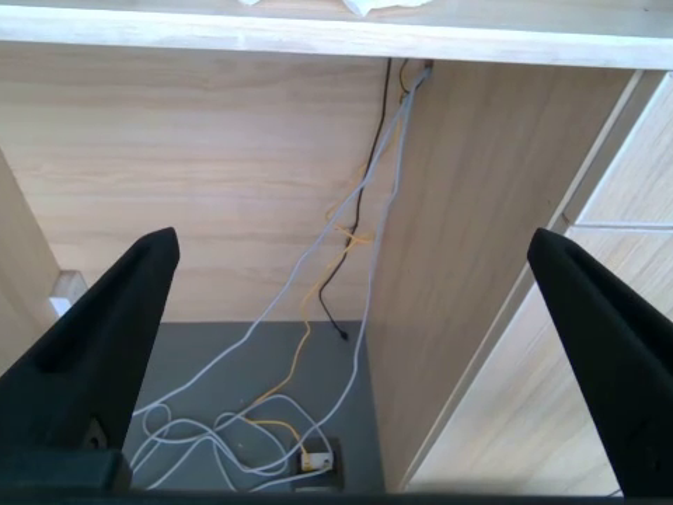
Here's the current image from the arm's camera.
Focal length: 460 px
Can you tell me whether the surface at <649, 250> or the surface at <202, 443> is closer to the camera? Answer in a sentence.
The surface at <649, 250> is closer to the camera.

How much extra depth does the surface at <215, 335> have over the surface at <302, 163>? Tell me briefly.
Something like 30.4 centimeters.

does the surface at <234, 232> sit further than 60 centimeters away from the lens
Yes.

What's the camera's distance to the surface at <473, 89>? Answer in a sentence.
That's 58.7 centimeters.

